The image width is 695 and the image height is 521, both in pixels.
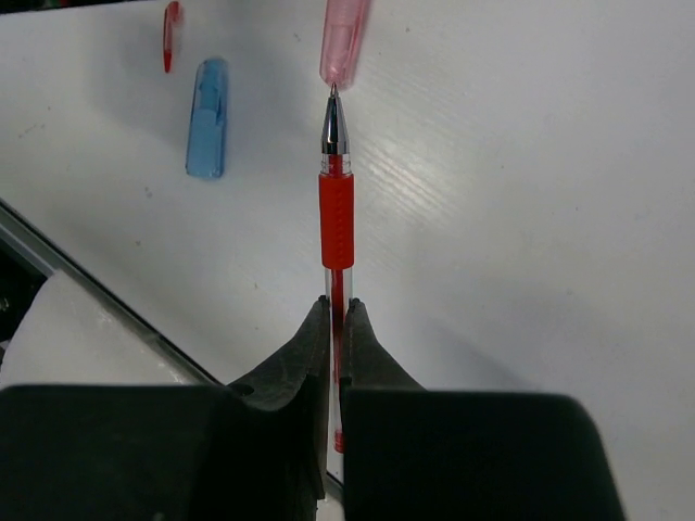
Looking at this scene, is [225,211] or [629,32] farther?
[225,211]

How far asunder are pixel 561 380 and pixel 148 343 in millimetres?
294

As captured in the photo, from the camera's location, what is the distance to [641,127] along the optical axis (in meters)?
0.249

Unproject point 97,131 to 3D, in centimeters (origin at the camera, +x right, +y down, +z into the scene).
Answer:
(-20.6, -9.9, 33.4)

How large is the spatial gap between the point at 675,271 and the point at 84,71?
44.2 cm

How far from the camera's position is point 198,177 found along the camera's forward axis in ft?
1.030

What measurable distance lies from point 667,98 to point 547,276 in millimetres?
123

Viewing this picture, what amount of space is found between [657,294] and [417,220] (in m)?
0.149

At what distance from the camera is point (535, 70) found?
0.261m

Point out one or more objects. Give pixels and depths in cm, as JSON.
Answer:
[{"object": "thin red pen", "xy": [335, 217], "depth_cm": 12.7}]

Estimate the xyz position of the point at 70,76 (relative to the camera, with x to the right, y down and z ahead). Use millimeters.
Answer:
(-231, -145, 338)

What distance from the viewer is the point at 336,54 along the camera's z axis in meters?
0.281

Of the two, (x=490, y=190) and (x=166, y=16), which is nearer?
(x=490, y=190)

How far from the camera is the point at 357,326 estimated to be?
117 millimetres

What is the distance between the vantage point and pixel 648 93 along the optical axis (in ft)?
0.811

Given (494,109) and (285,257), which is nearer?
(494,109)

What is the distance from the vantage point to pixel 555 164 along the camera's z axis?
26.0 cm

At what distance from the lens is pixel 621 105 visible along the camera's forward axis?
251 mm
